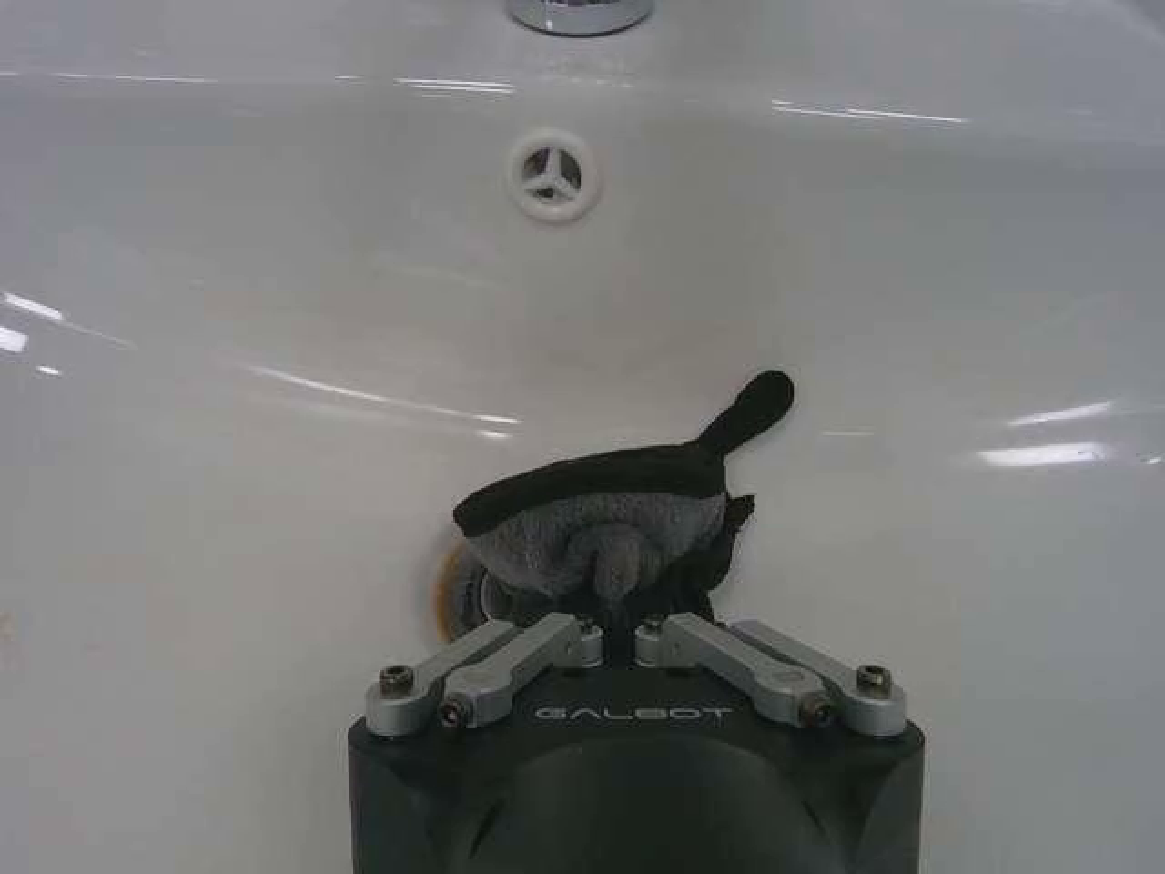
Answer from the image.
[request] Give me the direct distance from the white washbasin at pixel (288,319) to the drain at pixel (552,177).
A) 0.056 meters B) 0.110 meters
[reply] B) 0.110 meters
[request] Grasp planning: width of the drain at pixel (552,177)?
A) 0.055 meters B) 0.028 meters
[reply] B) 0.028 meters
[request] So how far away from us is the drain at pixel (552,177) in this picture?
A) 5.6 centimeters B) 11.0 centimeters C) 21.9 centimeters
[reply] C) 21.9 centimeters
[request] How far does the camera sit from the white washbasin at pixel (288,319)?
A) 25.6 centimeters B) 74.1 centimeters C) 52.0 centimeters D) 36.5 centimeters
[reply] A) 25.6 centimeters
